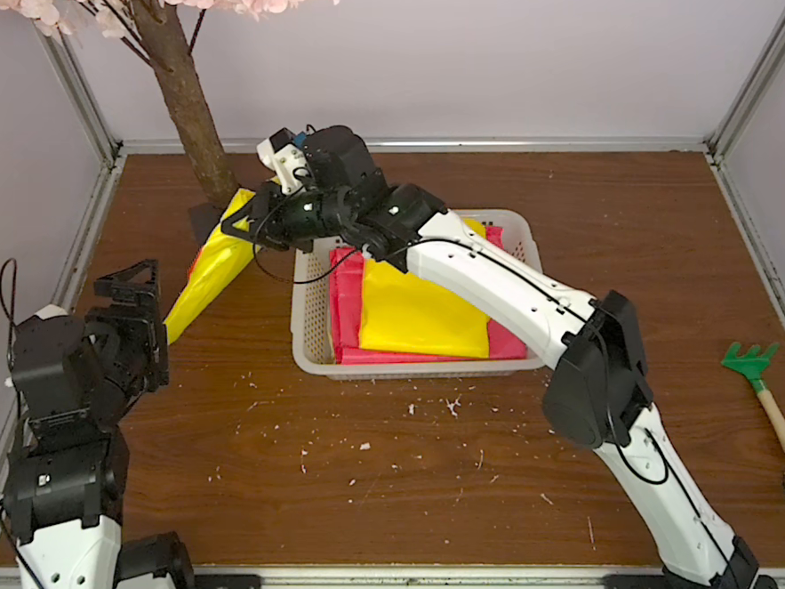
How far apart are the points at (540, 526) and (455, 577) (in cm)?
12.5
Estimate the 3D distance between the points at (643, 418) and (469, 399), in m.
0.338
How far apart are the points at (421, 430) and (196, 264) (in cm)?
38.2
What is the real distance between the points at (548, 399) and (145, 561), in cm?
44.3
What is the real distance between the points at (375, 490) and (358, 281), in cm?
27.9
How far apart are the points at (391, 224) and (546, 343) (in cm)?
18.6
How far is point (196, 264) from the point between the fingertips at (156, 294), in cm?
6.7
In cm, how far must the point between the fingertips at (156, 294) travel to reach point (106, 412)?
18.3
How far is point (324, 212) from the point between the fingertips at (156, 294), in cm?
21.9
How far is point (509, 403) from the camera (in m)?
0.911
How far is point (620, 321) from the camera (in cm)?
57.0
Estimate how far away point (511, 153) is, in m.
1.214
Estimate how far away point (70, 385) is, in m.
0.534
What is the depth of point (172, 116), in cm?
89.5
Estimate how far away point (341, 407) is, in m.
0.914
